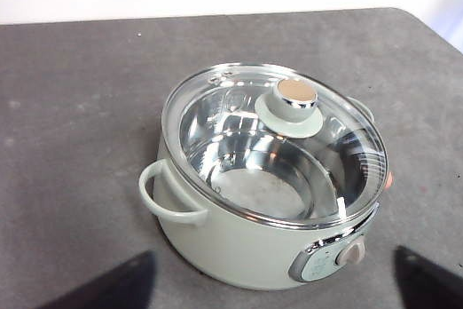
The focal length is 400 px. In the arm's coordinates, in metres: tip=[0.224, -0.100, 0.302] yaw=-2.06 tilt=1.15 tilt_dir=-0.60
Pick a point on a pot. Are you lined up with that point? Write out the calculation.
Pot: pixel (266, 179)
Spot straight below the gripper: below the image
Gap right in the image ≈ 0.049 m
Gap up in the image ≈ 0.305 m
Image right, in the arm's axes = (cos(yaw), sin(yaw)) = (cos(-2.06), sin(-2.06)) = (-0.470, -0.883)
Image up, in the arm's axes = (-sin(yaw), cos(yaw)) = (0.883, -0.470)
Move = gap right × image right + gap up × image up = 0.049 × (-0.470, -0.883) + 0.305 × (0.883, -0.470) = (0.246, -0.187) m
Target = tip + move = (0.224, -0.100) + (0.246, -0.187) = (0.470, -0.287) m
Length of the move = √(0.246² + (-0.187)²) = 0.309 m
Lined up (within 0.02 m)? 0.309 ≥ 0.02, so no
